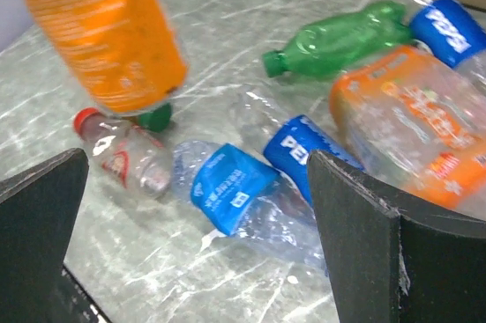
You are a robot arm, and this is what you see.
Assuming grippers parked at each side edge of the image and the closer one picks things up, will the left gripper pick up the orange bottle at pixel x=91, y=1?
Yes.

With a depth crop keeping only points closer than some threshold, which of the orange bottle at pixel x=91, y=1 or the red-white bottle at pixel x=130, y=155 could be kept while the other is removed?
The orange bottle.

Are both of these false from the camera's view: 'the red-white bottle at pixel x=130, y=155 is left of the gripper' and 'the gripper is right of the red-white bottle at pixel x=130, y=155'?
No.

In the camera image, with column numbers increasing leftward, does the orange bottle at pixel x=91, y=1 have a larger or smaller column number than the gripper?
Larger.

